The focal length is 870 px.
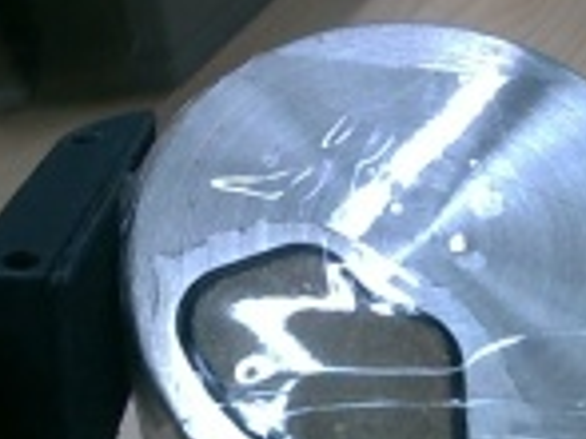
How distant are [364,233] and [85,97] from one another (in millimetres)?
363

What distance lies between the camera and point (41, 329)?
0.072 m

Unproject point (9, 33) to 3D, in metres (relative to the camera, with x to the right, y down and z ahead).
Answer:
(-0.113, -0.074, 0.340)

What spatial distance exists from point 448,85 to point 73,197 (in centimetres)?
4.1

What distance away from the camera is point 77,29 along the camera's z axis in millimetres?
373

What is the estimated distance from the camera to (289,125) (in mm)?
91

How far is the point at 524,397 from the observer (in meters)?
0.077

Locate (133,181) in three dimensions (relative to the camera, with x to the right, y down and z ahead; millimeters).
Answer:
(-17, -4, 91)

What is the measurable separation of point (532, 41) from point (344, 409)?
16.82 inches

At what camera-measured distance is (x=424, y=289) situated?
82 mm

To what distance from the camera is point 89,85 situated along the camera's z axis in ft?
1.350

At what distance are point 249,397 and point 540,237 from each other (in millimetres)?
32

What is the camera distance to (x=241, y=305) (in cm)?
8.1

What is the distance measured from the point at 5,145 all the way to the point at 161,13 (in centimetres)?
11.2

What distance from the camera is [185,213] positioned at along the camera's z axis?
0.086m

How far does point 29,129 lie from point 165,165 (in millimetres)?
371

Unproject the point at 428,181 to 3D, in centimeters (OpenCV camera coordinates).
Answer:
(1.4, -0.4, 8.8)

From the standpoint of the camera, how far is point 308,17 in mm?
478
